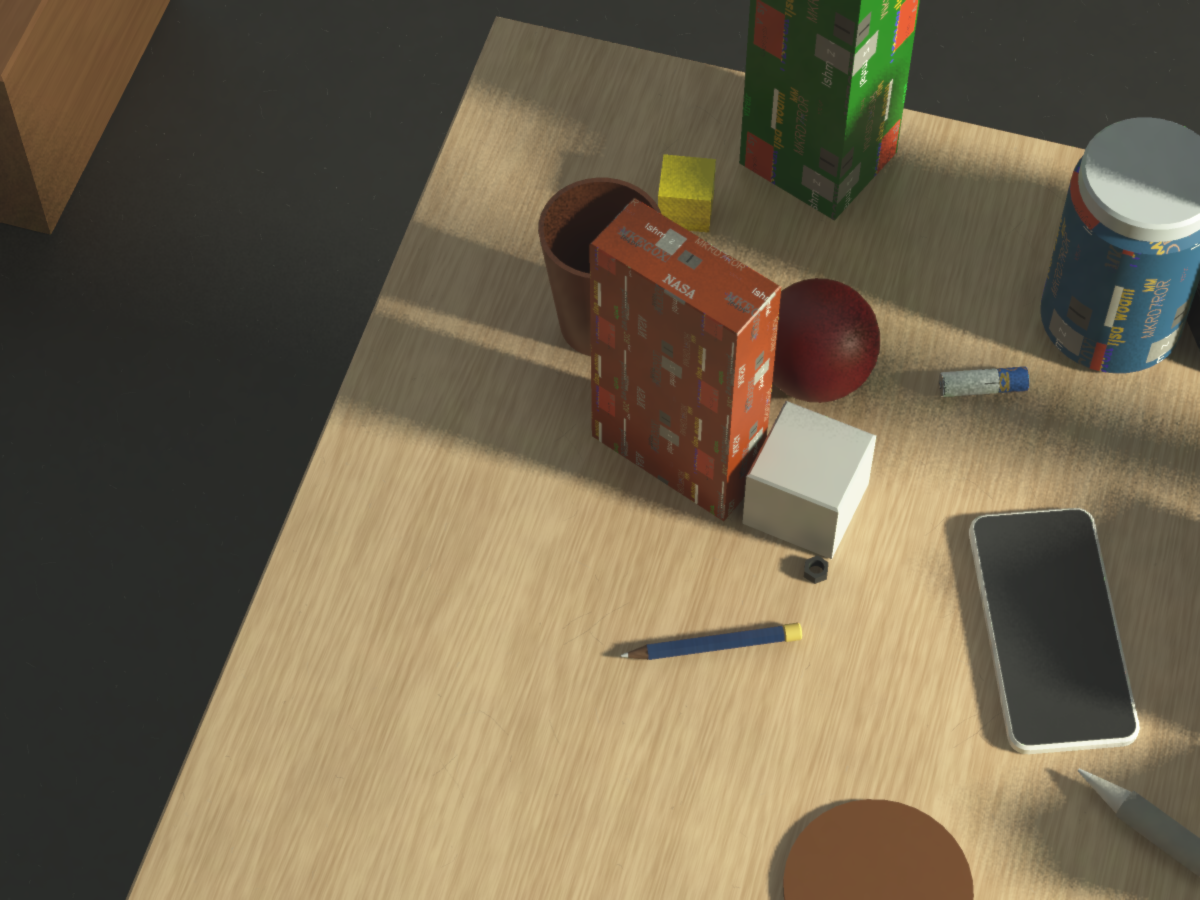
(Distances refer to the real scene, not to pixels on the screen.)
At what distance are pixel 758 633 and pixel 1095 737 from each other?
0.613 ft

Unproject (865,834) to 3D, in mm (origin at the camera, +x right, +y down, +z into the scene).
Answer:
(138, 200, 1346)

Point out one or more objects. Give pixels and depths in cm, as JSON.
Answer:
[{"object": "box", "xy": [680, 356], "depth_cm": 134.5}, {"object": "block", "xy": [808, 479], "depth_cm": 140.1}]

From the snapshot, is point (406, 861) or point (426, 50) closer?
point (406, 861)

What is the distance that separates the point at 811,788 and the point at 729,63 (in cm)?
155.2

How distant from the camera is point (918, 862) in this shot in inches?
52.65

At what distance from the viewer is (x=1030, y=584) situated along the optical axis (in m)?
1.419

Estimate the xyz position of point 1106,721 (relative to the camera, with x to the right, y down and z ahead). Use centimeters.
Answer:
(26.9, 14.4, 137.5)

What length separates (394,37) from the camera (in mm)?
2817

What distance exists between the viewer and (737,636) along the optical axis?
4.597 ft

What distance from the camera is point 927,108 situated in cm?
276.2

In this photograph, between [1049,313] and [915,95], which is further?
[915,95]

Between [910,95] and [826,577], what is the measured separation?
4.701 ft

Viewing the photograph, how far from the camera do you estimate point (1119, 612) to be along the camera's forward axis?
141.8cm

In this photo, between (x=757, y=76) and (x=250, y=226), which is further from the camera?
(x=250, y=226)

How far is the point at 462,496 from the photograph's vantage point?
1.459 metres

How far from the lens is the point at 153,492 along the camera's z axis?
2514 millimetres

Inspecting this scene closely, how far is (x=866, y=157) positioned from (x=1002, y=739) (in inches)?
14.65
